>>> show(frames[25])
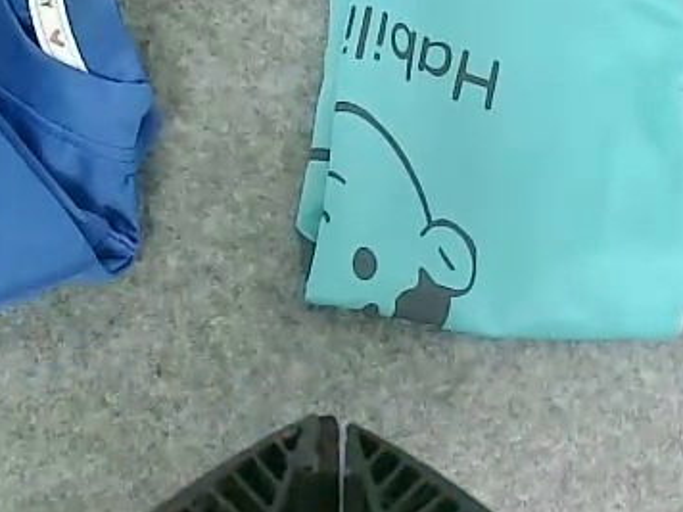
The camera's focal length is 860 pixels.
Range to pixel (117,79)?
Pixel (117,79) sits about 11.0 inches away.
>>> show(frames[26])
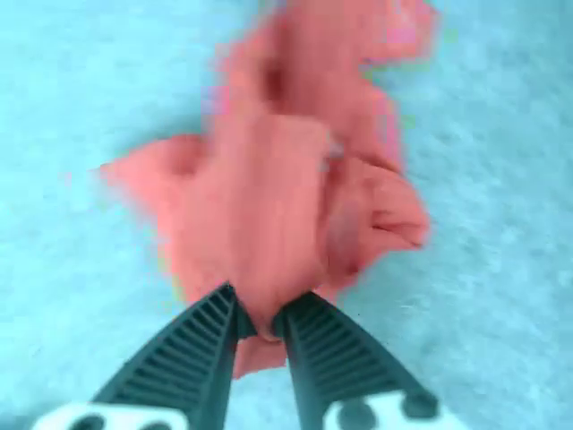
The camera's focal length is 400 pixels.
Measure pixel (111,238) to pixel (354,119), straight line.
That's roughly 6.9 inches.
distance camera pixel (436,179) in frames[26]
About 9.4 inches.
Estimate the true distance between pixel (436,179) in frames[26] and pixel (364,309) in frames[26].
The distance is about 3.5 inches.
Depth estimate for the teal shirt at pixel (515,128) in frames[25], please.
The teal shirt at pixel (515,128) in frames[25] sits about 12.7 inches away.
